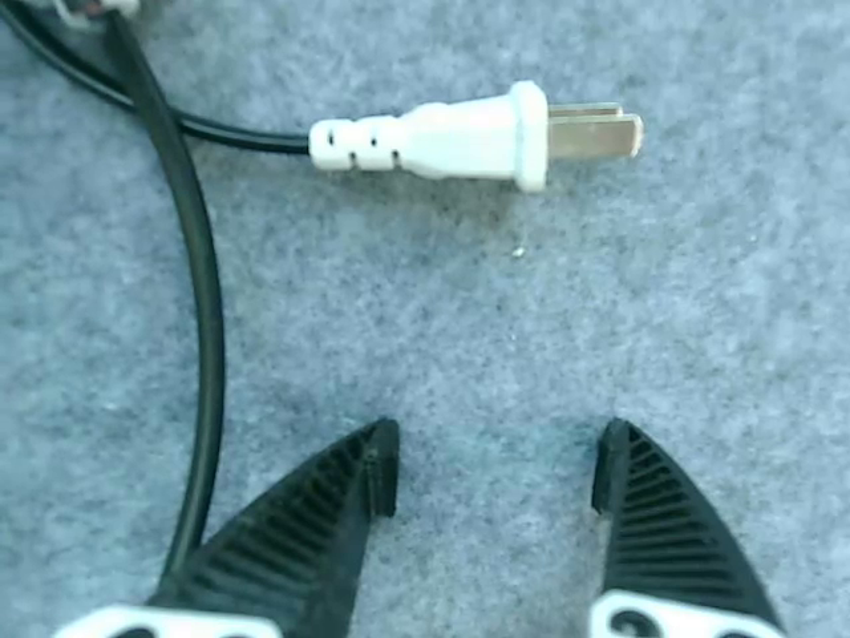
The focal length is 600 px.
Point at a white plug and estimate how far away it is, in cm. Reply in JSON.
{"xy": [506, 136], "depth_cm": 10.7}
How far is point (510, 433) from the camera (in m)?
0.13
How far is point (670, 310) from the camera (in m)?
0.13
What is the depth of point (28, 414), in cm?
12.6
